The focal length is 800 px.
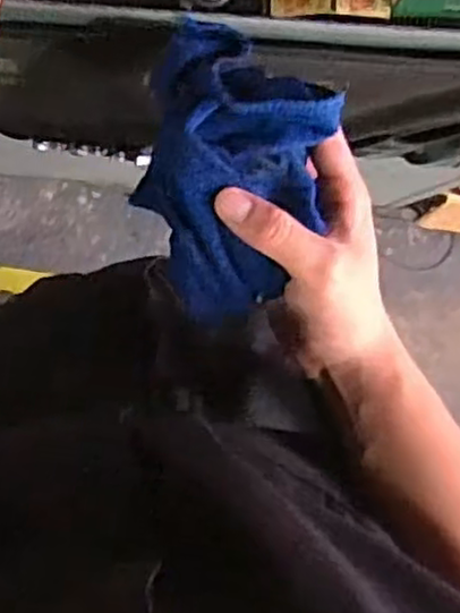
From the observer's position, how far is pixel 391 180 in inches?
39.80

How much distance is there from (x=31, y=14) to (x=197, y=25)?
9.8 cm

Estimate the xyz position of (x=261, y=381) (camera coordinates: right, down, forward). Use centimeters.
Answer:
(1.6, 4.0, 45.3)

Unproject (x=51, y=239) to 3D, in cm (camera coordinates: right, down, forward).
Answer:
(-32.2, -12.1, 141.1)

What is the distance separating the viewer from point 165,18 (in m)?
0.43

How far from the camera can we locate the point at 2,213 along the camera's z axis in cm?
140.6

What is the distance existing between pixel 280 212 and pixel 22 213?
1.11 metres

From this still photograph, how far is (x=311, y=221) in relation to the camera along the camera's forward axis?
0.39 m

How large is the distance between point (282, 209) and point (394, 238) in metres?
1.09

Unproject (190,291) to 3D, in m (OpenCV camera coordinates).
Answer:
(-0.021, -0.008, 0.419)

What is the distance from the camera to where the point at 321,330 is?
39.7 centimetres

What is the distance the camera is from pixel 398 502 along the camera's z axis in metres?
0.42

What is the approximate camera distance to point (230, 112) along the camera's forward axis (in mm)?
370

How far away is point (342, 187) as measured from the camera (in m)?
0.41

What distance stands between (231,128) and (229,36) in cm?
9.6

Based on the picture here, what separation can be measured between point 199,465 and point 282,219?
0.12m

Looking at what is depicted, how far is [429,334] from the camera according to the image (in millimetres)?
1502

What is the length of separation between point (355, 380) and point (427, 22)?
7.96 inches
